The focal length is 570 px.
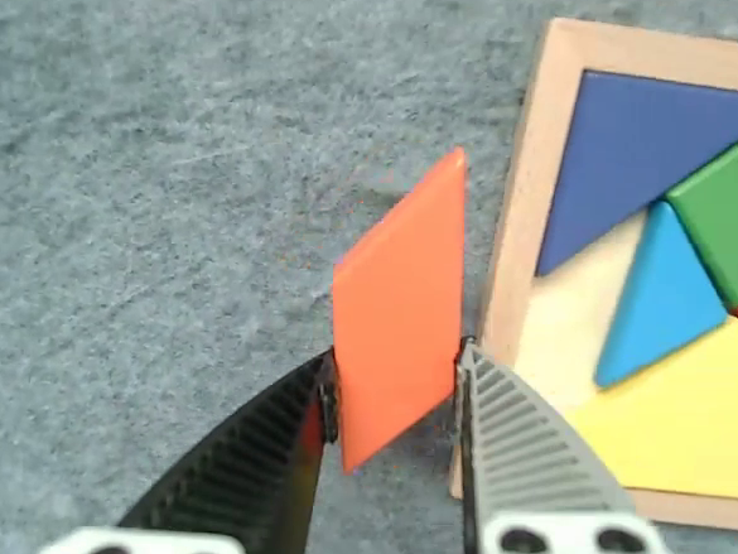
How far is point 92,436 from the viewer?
0.156m

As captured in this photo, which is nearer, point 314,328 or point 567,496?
point 567,496

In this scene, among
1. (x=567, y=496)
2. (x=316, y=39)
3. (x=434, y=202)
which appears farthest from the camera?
(x=316, y=39)

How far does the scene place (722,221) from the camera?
0.131 meters

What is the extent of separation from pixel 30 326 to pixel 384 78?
110 mm

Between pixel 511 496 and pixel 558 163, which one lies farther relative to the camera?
pixel 558 163

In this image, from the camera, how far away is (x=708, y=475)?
14.6 centimetres

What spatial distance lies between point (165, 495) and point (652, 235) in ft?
0.381

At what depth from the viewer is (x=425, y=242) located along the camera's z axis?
0.113m

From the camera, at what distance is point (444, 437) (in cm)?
15.5

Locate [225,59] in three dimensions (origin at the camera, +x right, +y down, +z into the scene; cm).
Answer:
(-3.3, -5.0, 13.4)

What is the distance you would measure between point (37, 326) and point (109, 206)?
0.126ft

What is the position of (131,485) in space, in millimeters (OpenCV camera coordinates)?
(-66, 58, 159)

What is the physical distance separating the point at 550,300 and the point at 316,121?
7.2 centimetres

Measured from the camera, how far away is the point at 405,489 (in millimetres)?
158

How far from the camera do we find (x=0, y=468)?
159 mm

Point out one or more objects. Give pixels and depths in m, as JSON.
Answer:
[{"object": "blue triangle", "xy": [662, 298], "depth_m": 0.135}]

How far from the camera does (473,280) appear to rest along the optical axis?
0.476ft
